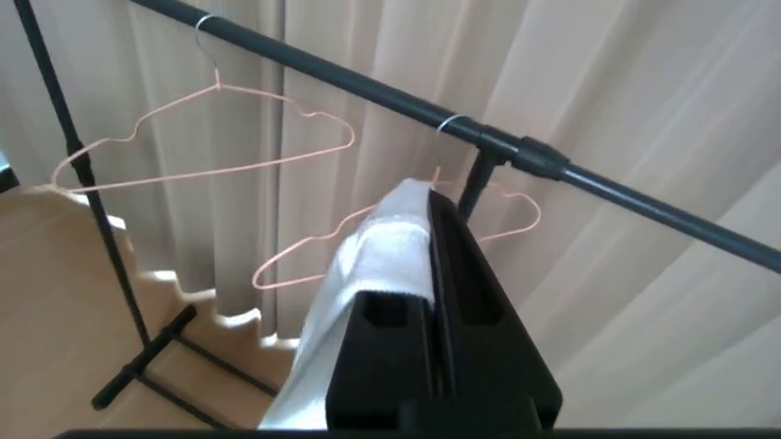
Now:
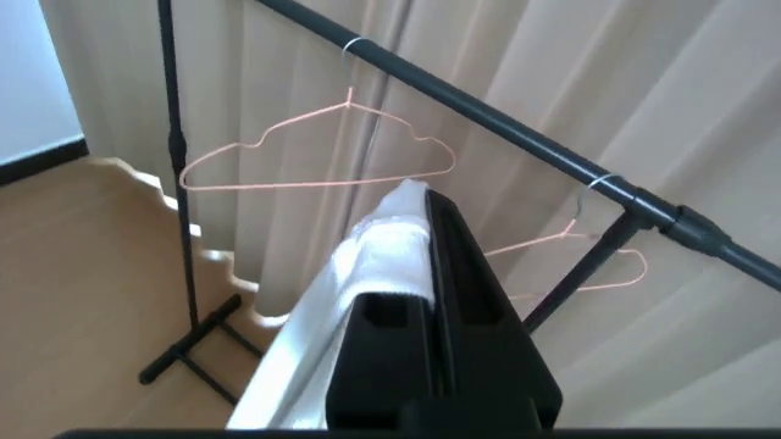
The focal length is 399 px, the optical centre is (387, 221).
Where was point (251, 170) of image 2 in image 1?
[179, 175]
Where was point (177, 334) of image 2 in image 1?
[130, 355]
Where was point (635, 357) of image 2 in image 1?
[567, 306]
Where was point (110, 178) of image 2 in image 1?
[46, 206]
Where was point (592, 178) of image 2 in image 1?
[440, 121]
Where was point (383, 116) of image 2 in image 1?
[287, 100]
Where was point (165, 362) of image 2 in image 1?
[119, 384]
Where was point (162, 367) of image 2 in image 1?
[117, 390]
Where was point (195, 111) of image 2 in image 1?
[113, 123]
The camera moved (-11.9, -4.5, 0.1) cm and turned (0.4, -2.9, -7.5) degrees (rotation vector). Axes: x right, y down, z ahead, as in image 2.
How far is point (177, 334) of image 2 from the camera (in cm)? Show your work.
Same point in image 1: (130, 355)
Lens distortion: small
Corrected for the turn = (130, 355) rotated by (-0.4, 2.9, 7.5) degrees = (142, 321)
Disparity in x = 142 - 177 = -35 px
Pixels from centre = 142 - 387 = -245 px
Depth = (focal length * move right - pixels from centre * move ahead) / disparity = (399 * (-11.9) - (-245) * 0.1) / (-35) = (-4748.1 - (-24.5)) / (-35) = -4723.6 / (-35) = 135.0 cm
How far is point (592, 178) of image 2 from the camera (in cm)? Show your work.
Same point in image 1: (440, 121)
Lens distortion: small
Corrected for the turn = (440, 121) rotated by (-0.4, 2.9, 7.5) degrees = (473, 132)
Disparity in x = 473 - 592 = -119 px
Pixels from centre = 473 - 387 = 86 px
Depth = (focal length * move right - pixels from centre * move ahead) / disparity = (399 * (-11.9) - 86 * 0.1) / (-119) = (-4748.1 - 8.6) / (-119) = -4756.7 / (-119) = 40.0 cm
